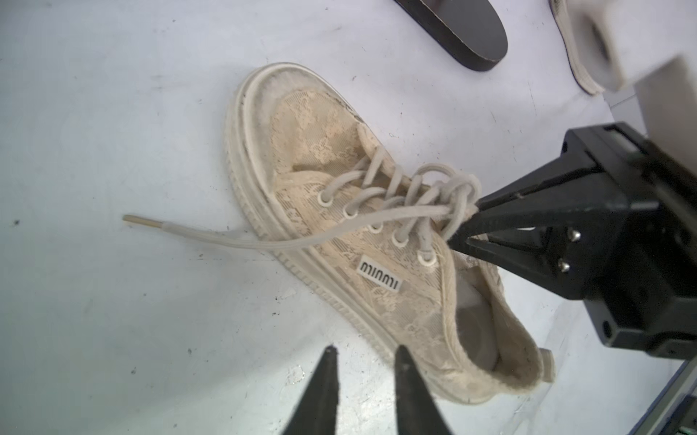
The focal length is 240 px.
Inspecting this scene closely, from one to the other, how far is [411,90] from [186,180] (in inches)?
8.57

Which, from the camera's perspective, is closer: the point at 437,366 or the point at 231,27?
the point at 437,366

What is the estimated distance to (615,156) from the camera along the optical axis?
118 millimetres

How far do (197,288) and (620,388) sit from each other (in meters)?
0.472

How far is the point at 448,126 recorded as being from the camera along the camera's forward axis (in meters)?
0.268

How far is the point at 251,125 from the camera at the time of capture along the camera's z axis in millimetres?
135

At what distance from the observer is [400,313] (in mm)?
140

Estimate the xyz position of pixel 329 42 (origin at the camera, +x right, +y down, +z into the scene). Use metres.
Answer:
(-0.027, -0.149, 0.221)

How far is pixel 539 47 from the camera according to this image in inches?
16.57

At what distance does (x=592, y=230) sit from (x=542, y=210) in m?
0.020

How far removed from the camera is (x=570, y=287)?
0.422 ft

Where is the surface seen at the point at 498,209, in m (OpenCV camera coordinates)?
(0.075, -0.004, 0.131)

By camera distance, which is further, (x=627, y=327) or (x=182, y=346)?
(x=182, y=346)

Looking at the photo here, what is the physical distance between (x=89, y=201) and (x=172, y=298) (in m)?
0.063

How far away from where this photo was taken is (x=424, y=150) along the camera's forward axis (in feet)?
0.796

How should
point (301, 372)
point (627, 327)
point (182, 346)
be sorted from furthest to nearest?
point (301, 372), point (182, 346), point (627, 327)

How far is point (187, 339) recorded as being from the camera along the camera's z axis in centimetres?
13.3
